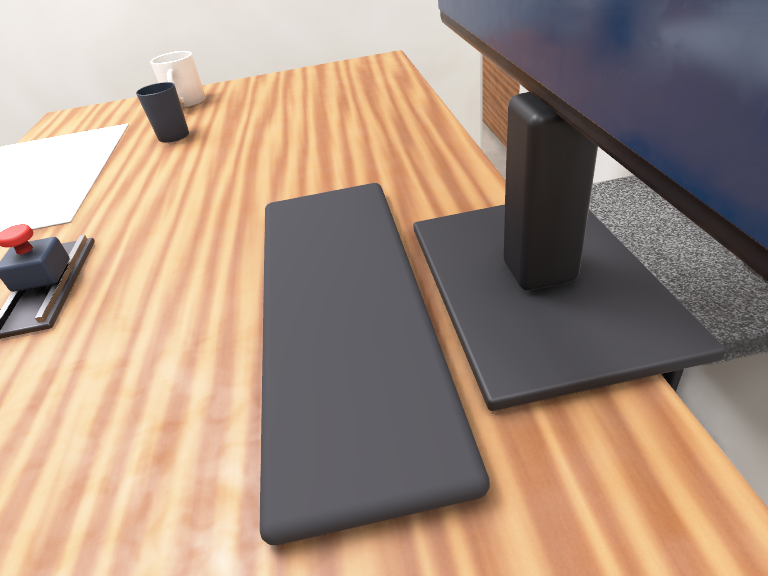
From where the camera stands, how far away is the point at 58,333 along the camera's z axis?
22.08 inches

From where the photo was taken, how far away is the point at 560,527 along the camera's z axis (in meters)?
0.338

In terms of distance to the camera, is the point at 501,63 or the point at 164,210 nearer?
the point at 501,63

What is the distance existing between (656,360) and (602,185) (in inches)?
31.46

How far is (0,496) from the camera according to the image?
40.9 cm

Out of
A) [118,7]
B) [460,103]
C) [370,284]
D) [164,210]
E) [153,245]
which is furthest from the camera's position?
[460,103]

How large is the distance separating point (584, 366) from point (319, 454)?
0.726 ft

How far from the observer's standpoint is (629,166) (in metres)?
0.303

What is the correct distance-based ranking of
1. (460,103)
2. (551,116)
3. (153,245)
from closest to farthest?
1. (551,116)
2. (153,245)
3. (460,103)

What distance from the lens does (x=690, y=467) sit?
35.9cm

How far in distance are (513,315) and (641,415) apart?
0.133 meters

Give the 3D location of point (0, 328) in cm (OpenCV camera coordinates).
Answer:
(-41.8, 4.4, 56.4)

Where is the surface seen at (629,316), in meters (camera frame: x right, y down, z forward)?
(0.216, 0.025, 0.457)

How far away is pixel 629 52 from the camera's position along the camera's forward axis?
0.272 meters

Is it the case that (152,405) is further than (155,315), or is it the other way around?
(155,315)

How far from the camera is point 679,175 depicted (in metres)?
0.253

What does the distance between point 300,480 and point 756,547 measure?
0.952ft

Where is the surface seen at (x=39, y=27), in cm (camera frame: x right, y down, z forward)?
(-93.3, -70.5, 140.3)

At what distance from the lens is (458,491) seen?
34.7 centimetres

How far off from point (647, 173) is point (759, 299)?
68.2 cm

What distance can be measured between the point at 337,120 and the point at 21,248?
1.808 feet

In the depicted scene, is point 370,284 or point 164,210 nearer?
point 370,284

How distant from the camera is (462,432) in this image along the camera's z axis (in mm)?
378
